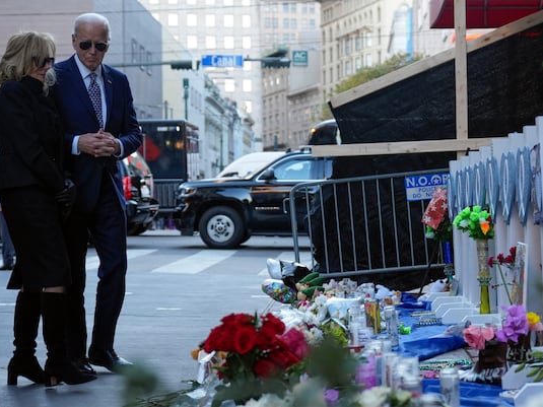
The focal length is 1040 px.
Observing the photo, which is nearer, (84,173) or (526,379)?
(526,379)

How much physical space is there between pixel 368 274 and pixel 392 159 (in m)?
0.98

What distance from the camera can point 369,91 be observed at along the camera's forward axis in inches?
340

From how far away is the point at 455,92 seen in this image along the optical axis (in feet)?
27.5

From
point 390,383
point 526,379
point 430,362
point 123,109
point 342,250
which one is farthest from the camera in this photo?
point 342,250

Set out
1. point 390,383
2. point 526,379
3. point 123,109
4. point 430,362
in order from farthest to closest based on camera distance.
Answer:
point 123,109
point 430,362
point 526,379
point 390,383

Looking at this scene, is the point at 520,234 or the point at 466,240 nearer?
the point at 520,234

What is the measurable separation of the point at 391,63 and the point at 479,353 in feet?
206

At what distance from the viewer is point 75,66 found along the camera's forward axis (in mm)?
5663

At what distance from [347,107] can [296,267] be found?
1.41 metres

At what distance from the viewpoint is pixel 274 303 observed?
9.38m

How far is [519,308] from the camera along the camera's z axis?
4.44 m

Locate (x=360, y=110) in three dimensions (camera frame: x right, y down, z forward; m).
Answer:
(0.74, -0.78, 8.66)

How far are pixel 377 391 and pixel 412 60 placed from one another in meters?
62.0

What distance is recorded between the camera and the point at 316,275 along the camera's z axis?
8.35m

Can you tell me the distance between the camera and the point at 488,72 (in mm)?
8245

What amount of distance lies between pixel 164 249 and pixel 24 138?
1393 centimetres

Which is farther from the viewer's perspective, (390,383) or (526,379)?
(526,379)

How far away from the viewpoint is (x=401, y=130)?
8588mm

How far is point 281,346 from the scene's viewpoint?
276cm

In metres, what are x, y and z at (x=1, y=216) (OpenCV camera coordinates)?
(-3.77, 0.18, 14.51)

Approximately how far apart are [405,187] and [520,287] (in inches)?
138

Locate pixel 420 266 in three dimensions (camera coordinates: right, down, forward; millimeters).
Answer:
(1208, 510, 8408)
